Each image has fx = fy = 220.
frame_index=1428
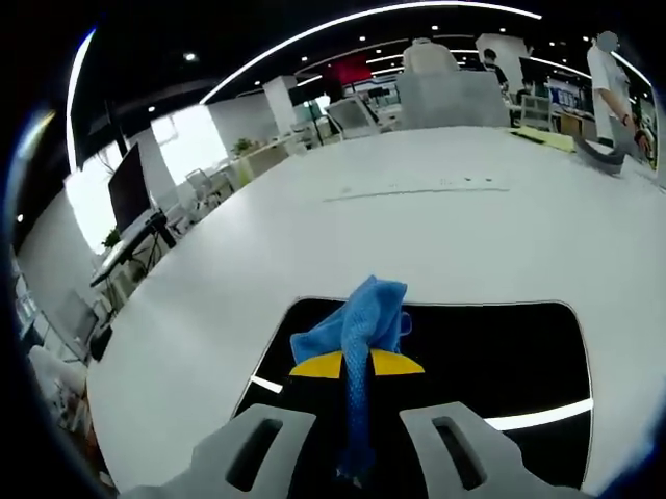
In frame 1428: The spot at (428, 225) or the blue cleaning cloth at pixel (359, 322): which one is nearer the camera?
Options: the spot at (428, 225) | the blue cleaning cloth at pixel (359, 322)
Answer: the blue cleaning cloth at pixel (359, 322)
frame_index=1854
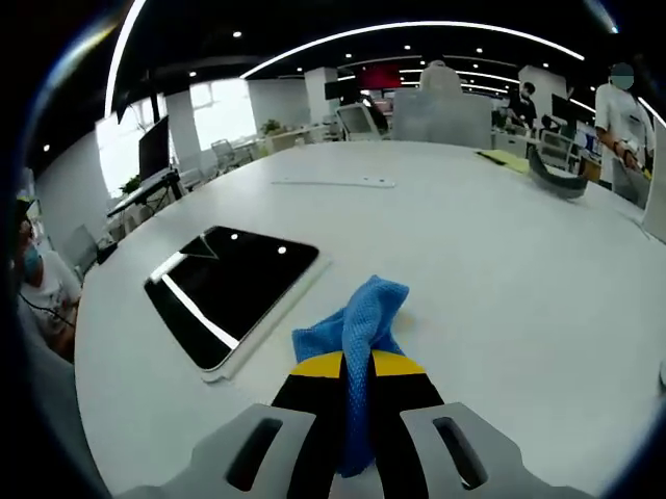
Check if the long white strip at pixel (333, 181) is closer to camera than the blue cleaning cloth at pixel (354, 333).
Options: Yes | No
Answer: No
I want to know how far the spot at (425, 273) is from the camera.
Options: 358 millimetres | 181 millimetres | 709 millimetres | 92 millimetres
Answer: 181 millimetres
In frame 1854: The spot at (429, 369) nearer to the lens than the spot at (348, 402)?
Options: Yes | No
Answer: No
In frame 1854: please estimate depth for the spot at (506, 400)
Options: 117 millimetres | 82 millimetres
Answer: 82 millimetres
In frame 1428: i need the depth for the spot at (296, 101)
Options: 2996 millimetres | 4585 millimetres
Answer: 2996 millimetres
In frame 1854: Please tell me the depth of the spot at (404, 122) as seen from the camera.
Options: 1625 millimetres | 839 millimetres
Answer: 839 millimetres
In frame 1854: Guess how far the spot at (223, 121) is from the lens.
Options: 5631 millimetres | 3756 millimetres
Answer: 3756 millimetres
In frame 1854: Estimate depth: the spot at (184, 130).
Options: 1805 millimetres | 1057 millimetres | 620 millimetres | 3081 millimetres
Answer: 3081 millimetres
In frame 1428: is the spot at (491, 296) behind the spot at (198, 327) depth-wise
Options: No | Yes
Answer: No
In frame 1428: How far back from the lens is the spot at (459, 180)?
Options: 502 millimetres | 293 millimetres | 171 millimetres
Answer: 293 millimetres
